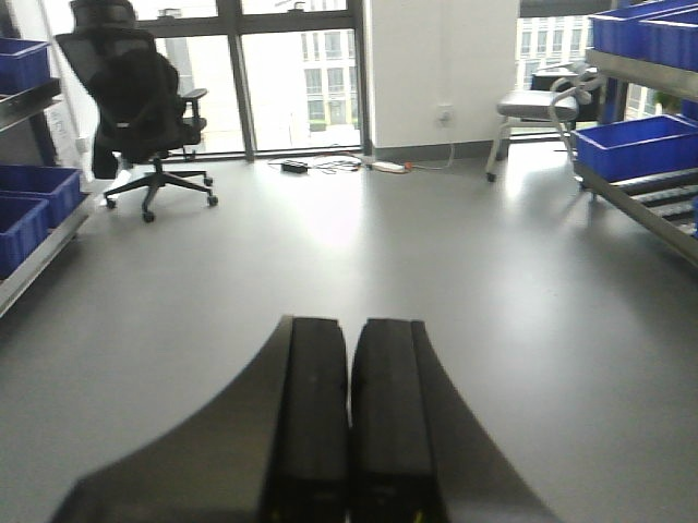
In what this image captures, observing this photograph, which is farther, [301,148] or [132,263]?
[301,148]

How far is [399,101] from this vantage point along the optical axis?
3.42m

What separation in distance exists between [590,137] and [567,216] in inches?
15.31

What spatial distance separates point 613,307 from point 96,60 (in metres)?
2.51

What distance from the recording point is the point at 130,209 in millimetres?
3106

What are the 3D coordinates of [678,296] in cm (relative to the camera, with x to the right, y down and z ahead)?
(117.9, 20.4, 189.0)

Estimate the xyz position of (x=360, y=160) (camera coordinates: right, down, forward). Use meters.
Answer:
(0.156, -0.508, 3.567)

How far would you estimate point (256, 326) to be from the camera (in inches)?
75.59

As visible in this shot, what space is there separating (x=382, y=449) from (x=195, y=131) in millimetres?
3075

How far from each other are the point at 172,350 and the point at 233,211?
1246 mm

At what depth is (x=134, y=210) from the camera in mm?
3081

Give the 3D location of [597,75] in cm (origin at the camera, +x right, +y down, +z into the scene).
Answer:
(130.8, -81.6, 275.4)

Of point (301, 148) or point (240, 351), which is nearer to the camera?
point (240, 351)

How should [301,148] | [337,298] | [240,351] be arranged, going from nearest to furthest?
[240,351] < [337,298] < [301,148]

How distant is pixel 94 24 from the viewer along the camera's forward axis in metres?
2.60

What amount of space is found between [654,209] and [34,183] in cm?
262.2

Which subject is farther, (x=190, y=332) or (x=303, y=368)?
(x=190, y=332)

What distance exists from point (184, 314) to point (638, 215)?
1805 mm

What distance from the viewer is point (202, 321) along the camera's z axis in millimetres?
1969

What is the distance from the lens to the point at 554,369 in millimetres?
1601

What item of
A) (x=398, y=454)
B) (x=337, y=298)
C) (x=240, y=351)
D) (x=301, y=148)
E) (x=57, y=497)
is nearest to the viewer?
(x=398, y=454)

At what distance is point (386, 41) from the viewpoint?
329.4 centimetres

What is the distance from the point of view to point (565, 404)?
1470mm
